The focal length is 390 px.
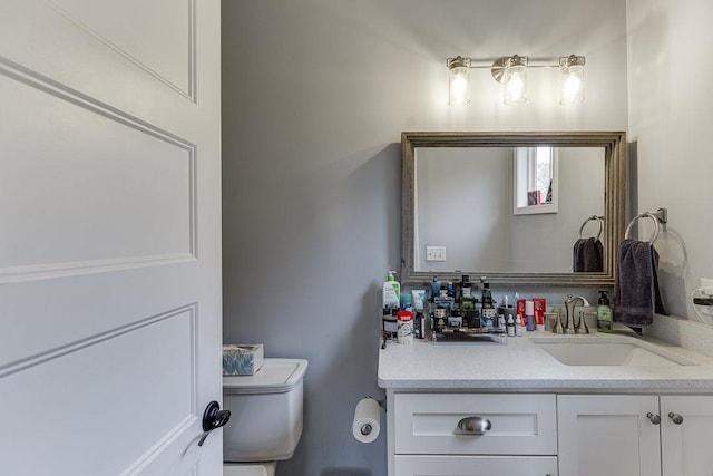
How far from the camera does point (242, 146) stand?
1754 mm

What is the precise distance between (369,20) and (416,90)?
38 centimetres

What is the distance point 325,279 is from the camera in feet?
5.73

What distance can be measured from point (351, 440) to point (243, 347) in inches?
25.3

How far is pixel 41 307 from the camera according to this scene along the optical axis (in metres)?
0.46

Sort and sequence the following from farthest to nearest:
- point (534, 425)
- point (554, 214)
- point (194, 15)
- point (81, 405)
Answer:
point (554, 214) → point (534, 425) → point (194, 15) → point (81, 405)

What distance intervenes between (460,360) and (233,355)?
2.87 feet

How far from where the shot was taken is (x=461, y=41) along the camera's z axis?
68.2 inches

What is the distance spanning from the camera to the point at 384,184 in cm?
174

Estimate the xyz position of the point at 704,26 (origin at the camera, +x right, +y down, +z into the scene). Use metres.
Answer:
(1.19, -0.72, 1.32)

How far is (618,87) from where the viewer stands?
5.59 feet

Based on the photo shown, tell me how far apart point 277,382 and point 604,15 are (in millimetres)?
2099

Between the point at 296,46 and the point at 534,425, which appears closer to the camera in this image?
the point at 534,425

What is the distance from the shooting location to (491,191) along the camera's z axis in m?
1.72

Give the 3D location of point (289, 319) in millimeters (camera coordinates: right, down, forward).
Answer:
(-305, 368, 1744)

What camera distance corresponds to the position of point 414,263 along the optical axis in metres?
1.72

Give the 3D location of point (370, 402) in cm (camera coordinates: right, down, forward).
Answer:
(5, 63, 148)

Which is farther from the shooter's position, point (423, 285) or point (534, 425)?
point (423, 285)

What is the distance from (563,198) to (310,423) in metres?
1.50

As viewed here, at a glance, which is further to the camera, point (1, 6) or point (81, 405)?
point (81, 405)

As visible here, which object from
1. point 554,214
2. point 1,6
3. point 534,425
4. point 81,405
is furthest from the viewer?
point 554,214

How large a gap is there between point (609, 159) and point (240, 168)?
165cm

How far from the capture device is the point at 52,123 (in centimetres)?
49
